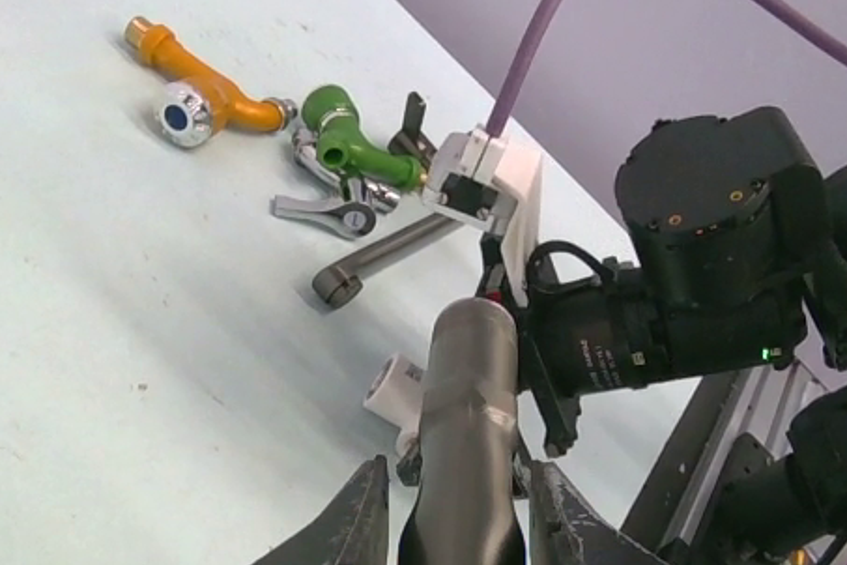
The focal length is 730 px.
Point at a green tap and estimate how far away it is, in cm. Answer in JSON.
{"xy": [328, 109], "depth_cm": 51.8}
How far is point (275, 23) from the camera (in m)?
0.602
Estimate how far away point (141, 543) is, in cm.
31.3
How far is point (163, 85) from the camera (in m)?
0.482
